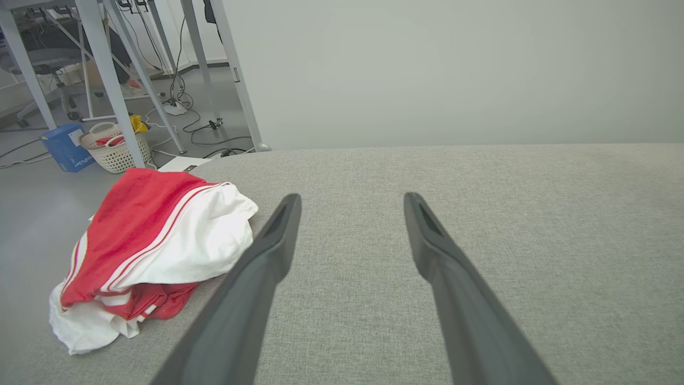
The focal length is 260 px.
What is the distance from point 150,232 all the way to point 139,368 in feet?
0.391

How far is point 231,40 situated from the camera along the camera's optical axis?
60.4cm

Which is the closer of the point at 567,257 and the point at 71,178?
the point at 567,257

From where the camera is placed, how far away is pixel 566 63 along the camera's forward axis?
53.2 cm

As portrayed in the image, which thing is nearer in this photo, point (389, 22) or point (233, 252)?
point (233, 252)

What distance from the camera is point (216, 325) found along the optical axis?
0.196ft

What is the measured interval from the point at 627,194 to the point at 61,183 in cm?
196.0

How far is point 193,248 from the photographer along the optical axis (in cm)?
23.3

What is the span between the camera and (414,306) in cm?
22.5

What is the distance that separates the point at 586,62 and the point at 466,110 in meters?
0.249

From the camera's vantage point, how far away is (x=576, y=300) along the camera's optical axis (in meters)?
0.213

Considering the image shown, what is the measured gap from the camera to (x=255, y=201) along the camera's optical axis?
36.1cm

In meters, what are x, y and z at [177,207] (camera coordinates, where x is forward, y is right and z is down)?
(0.273, -0.174, 0.026)

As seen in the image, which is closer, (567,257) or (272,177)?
(567,257)

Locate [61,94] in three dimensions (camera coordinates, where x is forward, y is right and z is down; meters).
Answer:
(1.920, -2.191, -0.694)

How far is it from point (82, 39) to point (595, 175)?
8.886ft

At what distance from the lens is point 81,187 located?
1.164 meters

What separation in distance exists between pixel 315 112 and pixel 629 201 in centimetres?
60.6

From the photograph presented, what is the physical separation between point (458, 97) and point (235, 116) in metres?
1.458

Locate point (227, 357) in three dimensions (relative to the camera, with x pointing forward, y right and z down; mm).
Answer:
(55, -25, 38)

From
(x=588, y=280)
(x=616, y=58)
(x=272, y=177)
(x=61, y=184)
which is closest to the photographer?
(x=588, y=280)

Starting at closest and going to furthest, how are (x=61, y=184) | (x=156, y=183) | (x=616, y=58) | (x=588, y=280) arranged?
(x=588, y=280)
(x=156, y=183)
(x=616, y=58)
(x=61, y=184)

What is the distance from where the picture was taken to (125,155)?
1.173 meters
